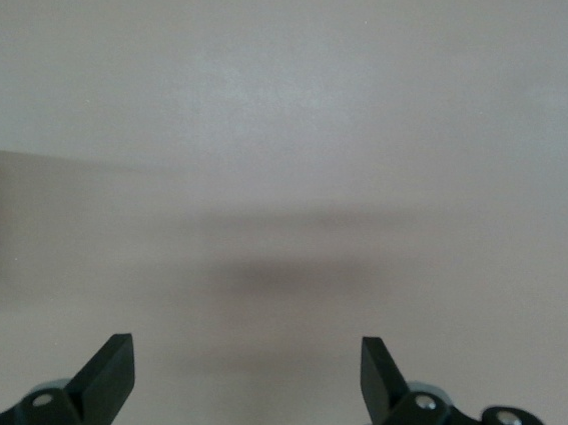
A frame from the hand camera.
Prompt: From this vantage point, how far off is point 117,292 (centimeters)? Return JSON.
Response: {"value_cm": 56.4}

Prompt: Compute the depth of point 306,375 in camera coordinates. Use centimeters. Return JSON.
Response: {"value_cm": 58.7}

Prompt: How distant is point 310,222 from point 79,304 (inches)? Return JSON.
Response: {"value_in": 14.2}

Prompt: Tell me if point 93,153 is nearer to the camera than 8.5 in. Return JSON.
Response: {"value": false}

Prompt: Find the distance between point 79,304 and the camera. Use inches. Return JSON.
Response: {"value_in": 22.3}

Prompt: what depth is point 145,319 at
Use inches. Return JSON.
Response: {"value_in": 22.4}

